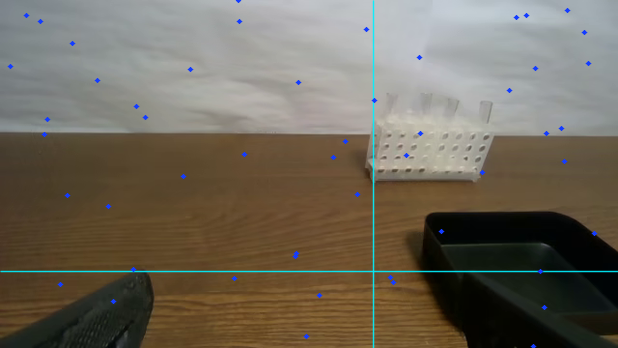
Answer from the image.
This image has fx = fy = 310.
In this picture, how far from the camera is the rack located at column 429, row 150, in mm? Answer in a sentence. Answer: The range from the camera to the rack located at column 429, row 150 is 464 mm.
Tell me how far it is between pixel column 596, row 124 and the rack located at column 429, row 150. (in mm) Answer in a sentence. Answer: The Euclidean distance from pixel column 596, row 124 to the rack located at column 429, row 150 measures 532 mm.
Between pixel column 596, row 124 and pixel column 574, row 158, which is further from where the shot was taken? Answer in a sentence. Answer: Of pixel column 574, row 158 and pixel column 596, row 124, the camera is farther from pixel column 596, row 124.
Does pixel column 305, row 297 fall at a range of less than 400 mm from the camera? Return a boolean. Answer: True
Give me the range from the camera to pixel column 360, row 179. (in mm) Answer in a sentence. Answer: The camera is separated from pixel column 360, row 179 by 493 mm.
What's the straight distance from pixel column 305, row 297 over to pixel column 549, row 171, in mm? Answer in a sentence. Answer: The distance separating pixel column 305, row 297 and pixel column 549, row 171 is roughly 516 mm.
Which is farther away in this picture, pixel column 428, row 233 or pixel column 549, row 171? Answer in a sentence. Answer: Given pixel column 428, row 233 and pixel column 549, row 171, the farther one from the lens is pixel column 549, row 171.
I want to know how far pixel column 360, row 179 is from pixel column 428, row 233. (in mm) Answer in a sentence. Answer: Taking depth into account, pixel column 360, row 179 and pixel column 428, row 233 are 174 mm apart.
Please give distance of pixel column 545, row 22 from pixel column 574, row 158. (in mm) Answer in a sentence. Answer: The 3D distance between pixel column 545, row 22 and pixel column 574, row 158 comes to 262 mm.
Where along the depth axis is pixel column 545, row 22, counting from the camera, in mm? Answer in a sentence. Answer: Measured from the camera, pixel column 545, row 22 is 574 mm away.
